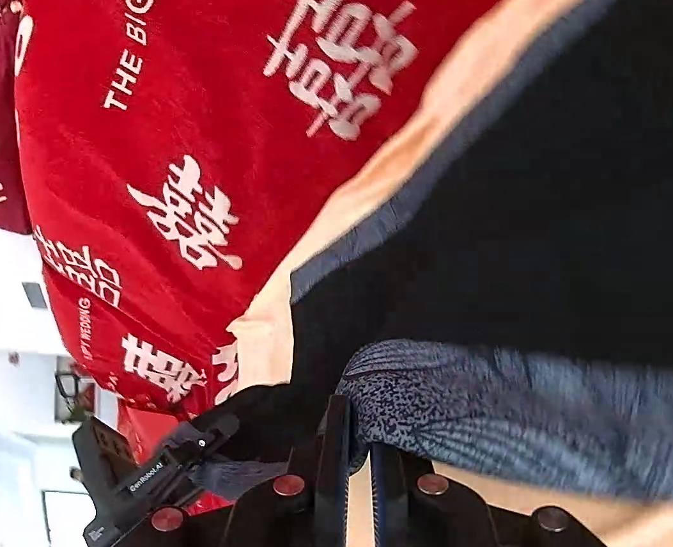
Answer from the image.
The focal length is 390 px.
1. I'd like the distance from the camera to the surface at (84, 226). In millimetres, please. A rough figure will do. Tell me briefly.
About 612 mm.
2. Depth of the surface at (348, 225) from the viewer? In millimetres, please. A rough figure will do. Tell me briefly.
The depth is 467 mm.
3. Report the depth value at the surface at (46, 190). In millimetres, please. A rough figure will do. Tell me briefly.
Approximately 550 mm.
4. For this photo, is the surface at (338, 4) or the surface at (352, 109) closer to the camera? Tell me briefly.
The surface at (338, 4) is closer to the camera.
5. Please report the distance between the lens and the surface at (556, 78). In millimetres, please. A rough figure will do. Tell me briefly.
It's roughly 215 mm from the lens.
6. The surface at (203, 174) — depth? In millimetres, please. A rough figure will do. Tell me briefly.
488 mm or so.
7. Between the surface at (338, 4) and the surface at (348, 225), how far is it? In millimetres, please. A rough figure will do. Tell me briefly.
Around 256 mm.
8. What's the straight distance from the surface at (46, 190) over to the surface at (84, 226)? In millimetres, please. A rough figure will do. Tell me briefly.
The distance is about 105 mm.
